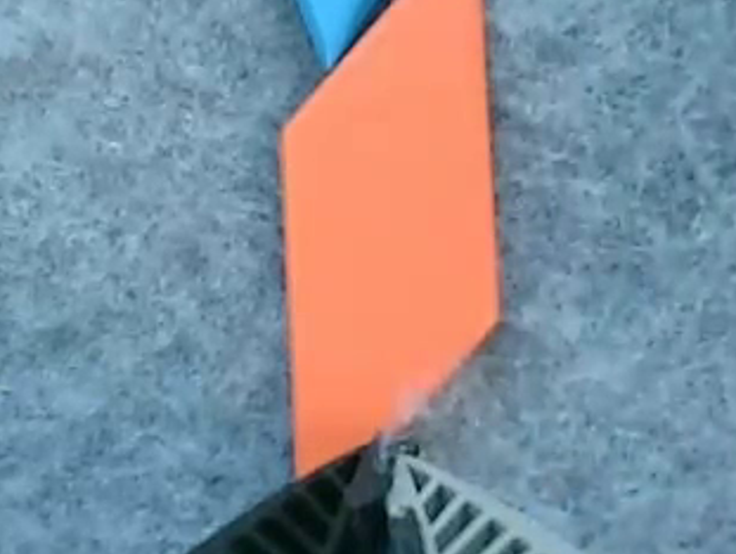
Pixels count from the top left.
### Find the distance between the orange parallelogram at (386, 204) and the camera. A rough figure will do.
13 cm

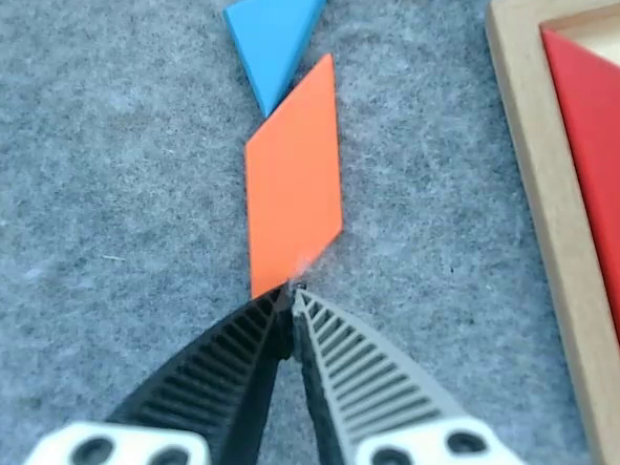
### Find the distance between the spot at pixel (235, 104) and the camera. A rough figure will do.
14 cm

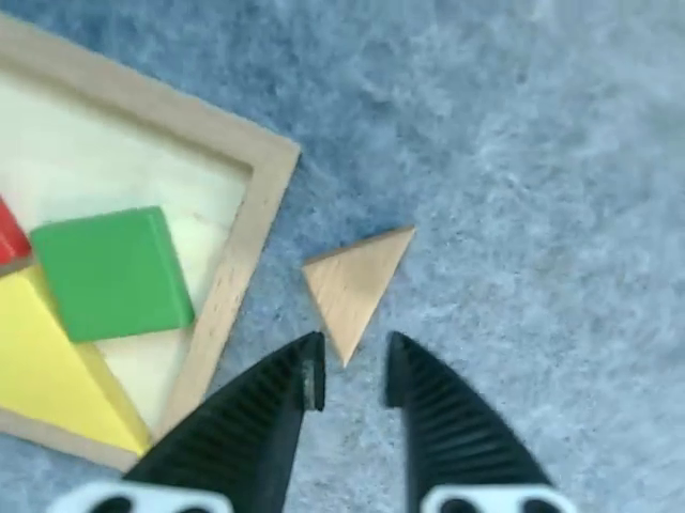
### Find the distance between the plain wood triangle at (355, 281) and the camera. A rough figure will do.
14 cm

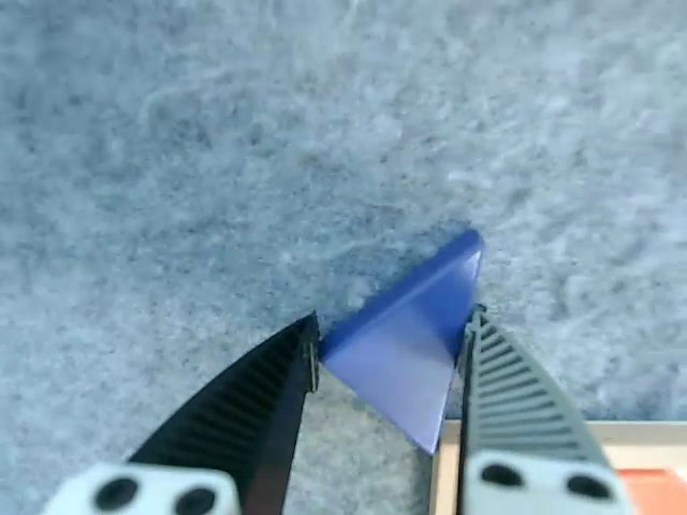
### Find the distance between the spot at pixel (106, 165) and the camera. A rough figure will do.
10 cm

